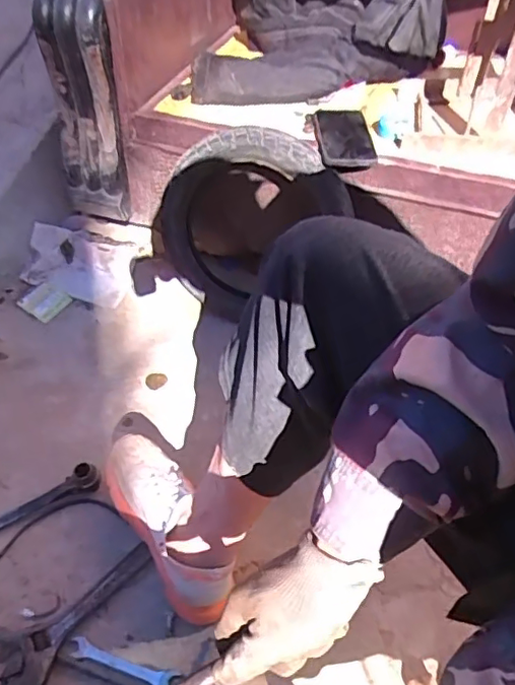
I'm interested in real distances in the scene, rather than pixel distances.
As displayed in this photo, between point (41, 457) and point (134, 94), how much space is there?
62.0 cm

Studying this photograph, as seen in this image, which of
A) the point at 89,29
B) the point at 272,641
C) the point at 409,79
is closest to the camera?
the point at 272,641

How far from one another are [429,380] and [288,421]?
19.1cm

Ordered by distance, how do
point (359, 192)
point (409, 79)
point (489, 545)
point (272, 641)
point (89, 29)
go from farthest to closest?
point (409, 79)
point (359, 192)
point (89, 29)
point (489, 545)
point (272, 641)

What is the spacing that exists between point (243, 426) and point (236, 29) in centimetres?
94.5

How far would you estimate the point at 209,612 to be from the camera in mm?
711

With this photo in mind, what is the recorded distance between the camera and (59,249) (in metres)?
1.23

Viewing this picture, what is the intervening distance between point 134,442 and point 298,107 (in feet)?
2.06

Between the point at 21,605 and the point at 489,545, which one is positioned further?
the point at 21,605

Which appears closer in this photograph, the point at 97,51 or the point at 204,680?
the point at 204,680

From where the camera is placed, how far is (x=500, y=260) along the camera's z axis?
14.47 inches

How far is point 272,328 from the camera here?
0.54 metres

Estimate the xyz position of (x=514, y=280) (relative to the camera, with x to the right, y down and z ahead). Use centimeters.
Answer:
(15.3, -3.6, 36.8)

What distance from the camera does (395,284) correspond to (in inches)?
18.80

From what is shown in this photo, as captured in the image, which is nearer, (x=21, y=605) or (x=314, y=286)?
(x=314, y=286)

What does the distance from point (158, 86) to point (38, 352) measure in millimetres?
524

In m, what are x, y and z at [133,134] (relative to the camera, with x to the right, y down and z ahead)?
(-0.214, -0.352, 1.021)

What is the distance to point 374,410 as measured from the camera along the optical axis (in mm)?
436

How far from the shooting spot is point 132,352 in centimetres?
106.7

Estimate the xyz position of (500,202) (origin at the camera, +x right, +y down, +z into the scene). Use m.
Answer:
(0.373, -0.213, 0.959)

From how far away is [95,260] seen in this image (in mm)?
1225

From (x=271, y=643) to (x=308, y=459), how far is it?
0.797 ft

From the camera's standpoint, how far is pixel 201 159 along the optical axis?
0.96 meters
